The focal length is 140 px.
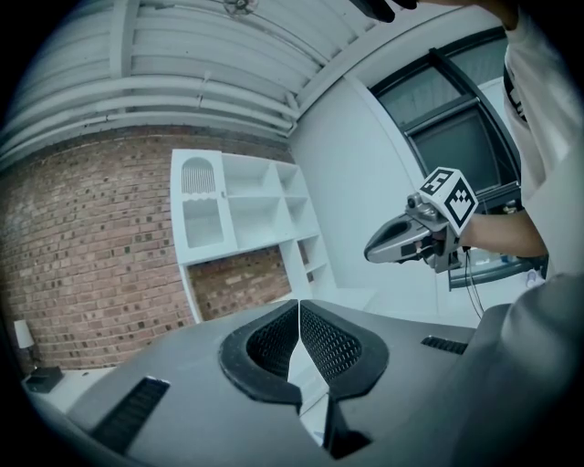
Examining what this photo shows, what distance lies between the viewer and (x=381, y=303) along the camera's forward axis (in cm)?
107.1

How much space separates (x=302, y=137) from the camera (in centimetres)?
150.1

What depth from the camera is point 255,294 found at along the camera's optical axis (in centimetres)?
99.3

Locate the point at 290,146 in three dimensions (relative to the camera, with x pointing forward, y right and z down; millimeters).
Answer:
(1680, -52, -1154)

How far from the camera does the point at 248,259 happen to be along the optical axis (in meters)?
1.04

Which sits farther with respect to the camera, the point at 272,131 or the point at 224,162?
the point at 272,131

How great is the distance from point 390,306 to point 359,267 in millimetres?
468

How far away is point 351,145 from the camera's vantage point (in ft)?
3.57

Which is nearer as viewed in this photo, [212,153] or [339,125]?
[212,153]

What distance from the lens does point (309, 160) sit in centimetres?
148.2

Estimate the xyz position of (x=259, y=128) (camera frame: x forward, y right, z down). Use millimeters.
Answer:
(1245, -374, -1113)

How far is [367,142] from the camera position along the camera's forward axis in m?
0.98

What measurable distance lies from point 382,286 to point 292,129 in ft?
6.24

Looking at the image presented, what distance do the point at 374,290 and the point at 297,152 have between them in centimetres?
170.2

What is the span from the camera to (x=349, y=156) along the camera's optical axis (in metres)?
1.13

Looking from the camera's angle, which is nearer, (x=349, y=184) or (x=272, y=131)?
(x=349, y=184)

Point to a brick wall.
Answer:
(82,256)

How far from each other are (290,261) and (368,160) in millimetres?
1069
